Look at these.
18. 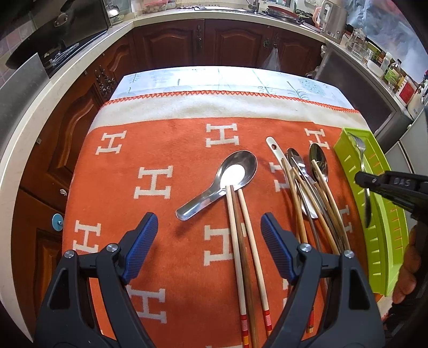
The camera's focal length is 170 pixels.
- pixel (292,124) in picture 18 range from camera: 25.6 cm
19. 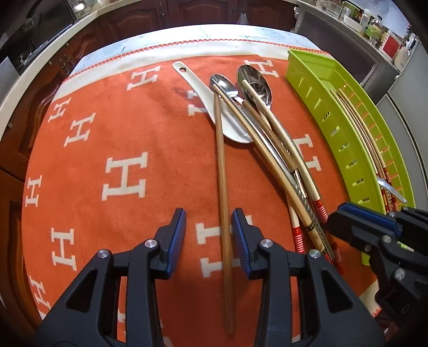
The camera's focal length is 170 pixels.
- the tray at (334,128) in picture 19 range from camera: 13.8 cm
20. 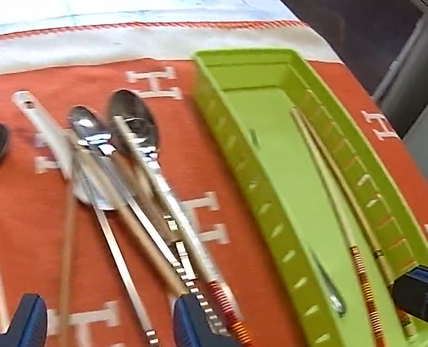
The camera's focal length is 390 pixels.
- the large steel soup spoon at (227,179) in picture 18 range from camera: 19.4 cm
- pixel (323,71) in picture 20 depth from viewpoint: 45.5 cm
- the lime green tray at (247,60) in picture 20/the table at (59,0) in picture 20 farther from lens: the table
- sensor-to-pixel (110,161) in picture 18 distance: 20.7 cm
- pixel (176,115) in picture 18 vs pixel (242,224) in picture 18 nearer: pixel (242,224) in picture 18
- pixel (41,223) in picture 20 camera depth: 24.5 cm
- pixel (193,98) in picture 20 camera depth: 35.9 cm
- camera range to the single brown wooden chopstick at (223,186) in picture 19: 13.3 cm
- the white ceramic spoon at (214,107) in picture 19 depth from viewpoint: 15.7 cm
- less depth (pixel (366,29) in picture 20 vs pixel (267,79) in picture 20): pixel (267,79) in picture 20
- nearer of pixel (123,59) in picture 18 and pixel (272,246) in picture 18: pixel (272,246) in picture 18
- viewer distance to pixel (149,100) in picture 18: 27.2 cm
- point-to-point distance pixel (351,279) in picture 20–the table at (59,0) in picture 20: 45.3 cm
